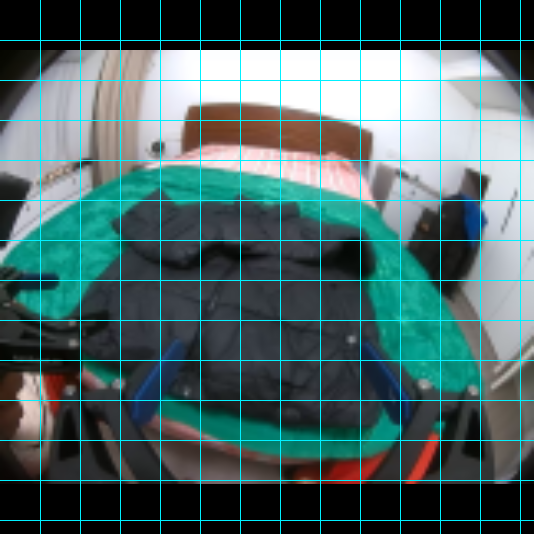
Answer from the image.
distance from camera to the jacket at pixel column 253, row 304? 11.5 inches.
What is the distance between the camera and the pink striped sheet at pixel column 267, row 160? 57.2 inches.
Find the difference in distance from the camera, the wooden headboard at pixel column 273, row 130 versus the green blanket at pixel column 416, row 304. 44.9 inches.
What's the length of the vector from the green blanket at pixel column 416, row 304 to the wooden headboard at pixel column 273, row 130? 74.3 inches.
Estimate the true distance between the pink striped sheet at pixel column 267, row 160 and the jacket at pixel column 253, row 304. 60.1 inches.
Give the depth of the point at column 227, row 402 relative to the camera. 7.9 inches.
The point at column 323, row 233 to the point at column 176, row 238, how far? 12.5 inches.
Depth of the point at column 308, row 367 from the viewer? 9.6 inches.
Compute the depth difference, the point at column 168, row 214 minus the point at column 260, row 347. 8.2 inches.
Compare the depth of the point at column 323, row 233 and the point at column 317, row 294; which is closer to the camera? The point at column 317, row 294.
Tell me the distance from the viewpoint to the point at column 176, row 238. 14.7 inches.
